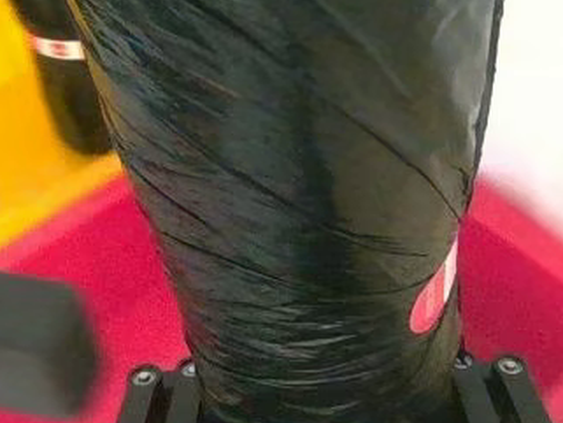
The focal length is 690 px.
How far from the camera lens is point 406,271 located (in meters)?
0.093

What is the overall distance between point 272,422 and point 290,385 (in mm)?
11

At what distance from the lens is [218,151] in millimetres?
76

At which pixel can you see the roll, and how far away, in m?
(290, 76), 0.068 m

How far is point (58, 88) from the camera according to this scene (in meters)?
0.330

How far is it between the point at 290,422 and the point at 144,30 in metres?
0.071

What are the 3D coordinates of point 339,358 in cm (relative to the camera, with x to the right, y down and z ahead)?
(0.8, 2.1, 10.2)

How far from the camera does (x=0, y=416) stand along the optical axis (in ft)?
0.947

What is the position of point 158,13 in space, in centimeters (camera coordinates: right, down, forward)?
(-1.2, -1.9, 6.4)

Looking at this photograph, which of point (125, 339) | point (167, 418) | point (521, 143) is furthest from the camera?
point (125, 339)

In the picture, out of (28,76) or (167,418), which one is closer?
(167,418)

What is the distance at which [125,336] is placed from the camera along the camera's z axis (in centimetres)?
30.6

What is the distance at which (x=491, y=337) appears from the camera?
28.1cm

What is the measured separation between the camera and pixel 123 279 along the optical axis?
0.301 metres

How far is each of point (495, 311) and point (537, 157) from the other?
0.215 feet

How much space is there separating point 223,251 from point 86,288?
0.704 ft

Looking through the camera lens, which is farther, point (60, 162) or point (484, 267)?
point (60, 162)

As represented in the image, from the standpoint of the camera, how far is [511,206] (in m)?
0.263
